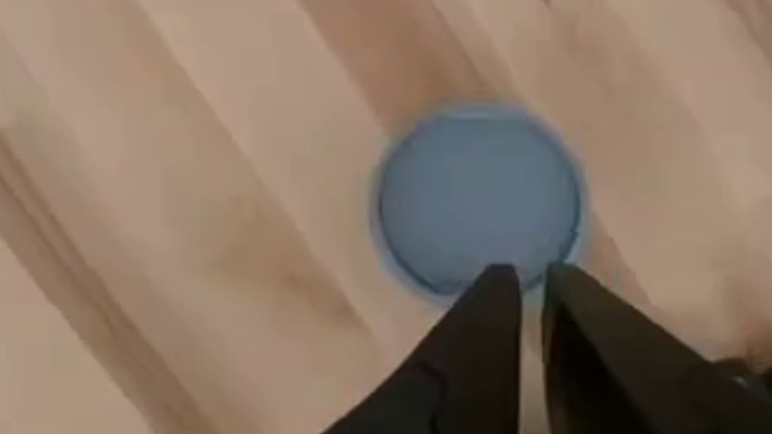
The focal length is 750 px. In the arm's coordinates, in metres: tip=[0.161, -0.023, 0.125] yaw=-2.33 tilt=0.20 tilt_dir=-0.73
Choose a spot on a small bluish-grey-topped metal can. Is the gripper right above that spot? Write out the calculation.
Small bluish-grey-topped metal can: at (481, 198)
Where the gripper would land: (492, 156)
Gap right in the picture ≈ -0.003 m
Gap up in the picture ≈ -0.015 m
Picture right, in the arm's axes = (cos(yaw), sin(yaw)) = (cos(-2.33), sin(-2.33)) = (-0.688, -0.725)
Picture up, in the arm's axes = (-sin(yaw), cos(yaw)) = (0.725, -0.688)
Move = gap right * picture right + gap up * picture up = -0.003 * (-0.688, -0.725) + (-0.015) * (0.725, -0.688) = (-0.009, 0.012) m
Goal = tip + move = (0.161, -0.023) + (-0.009, 0.012) = (0.152, -0.011) m
Distance to move = sqrt((-0.009)^2 + 0.012^2) = 0.015 m
Lined up (within 0.02 m)? 0.015 < 0.02, so yes
